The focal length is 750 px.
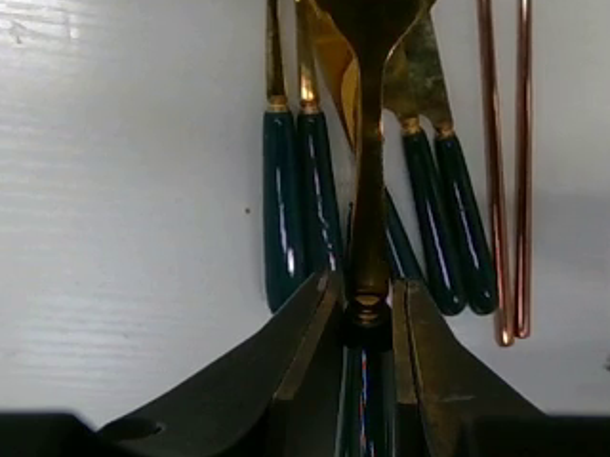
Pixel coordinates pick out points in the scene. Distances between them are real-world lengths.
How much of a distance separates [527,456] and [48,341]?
276 mm

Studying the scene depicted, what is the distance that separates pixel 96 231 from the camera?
0.278 m

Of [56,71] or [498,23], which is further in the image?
[498,23]

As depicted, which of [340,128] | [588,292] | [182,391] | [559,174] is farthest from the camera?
[588,292]

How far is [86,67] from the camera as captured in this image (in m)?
0.261

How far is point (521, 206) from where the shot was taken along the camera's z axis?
0.313 meters

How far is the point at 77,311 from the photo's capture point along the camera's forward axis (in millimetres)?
285

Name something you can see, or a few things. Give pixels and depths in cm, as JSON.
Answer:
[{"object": "white table", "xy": [12, 126], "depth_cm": 26.1}]

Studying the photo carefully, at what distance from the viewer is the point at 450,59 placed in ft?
0.945

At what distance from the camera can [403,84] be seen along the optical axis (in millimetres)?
284

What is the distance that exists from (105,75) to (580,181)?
19.9 centimetres

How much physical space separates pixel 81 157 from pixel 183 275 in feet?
0.188

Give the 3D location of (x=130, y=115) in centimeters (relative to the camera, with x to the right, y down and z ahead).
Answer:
(-6.0, -4.0, 26.8)

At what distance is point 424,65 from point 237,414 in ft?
0.733

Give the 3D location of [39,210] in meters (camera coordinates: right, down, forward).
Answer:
(-0.091, -0.007, 0.271)

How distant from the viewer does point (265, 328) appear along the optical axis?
0.371 ft

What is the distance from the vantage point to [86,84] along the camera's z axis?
0.262 meters

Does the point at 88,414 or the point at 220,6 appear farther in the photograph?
the point at 88,414
